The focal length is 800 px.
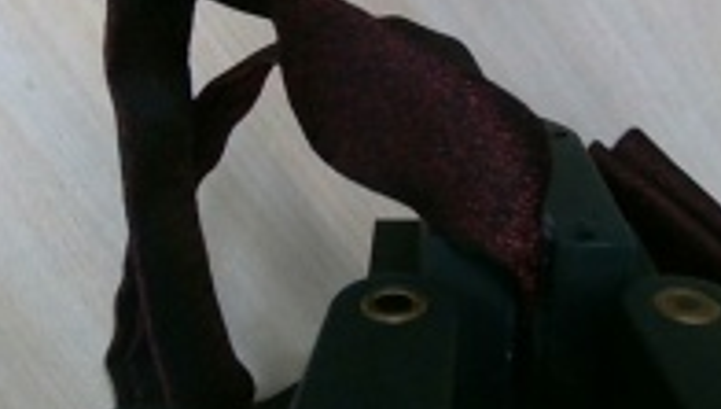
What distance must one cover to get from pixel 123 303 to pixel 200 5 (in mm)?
64

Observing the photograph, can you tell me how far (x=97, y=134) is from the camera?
17.0 centimetres

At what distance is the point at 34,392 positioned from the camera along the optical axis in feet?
0.56

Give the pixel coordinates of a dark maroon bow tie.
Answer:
(399, 105)

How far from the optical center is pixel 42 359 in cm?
17.2

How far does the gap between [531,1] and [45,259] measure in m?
0.12

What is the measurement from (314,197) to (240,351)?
0.04 metres

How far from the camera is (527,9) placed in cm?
17.2

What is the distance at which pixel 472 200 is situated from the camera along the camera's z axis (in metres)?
0.09

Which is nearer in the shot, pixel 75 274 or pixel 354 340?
pixel 354 340

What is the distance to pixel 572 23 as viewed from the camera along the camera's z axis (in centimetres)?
17.2

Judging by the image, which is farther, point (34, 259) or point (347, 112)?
point (34, 259)

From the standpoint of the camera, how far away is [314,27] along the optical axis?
95 millimetres

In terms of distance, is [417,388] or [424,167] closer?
[417,388]

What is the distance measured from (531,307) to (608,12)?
0.11 metres

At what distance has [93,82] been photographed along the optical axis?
170 millimetres

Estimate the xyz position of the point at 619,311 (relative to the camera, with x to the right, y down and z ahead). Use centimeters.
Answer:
(2.4, 1.0, 7.4)

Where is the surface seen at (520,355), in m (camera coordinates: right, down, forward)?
(0.017, 0.015, 0.083)
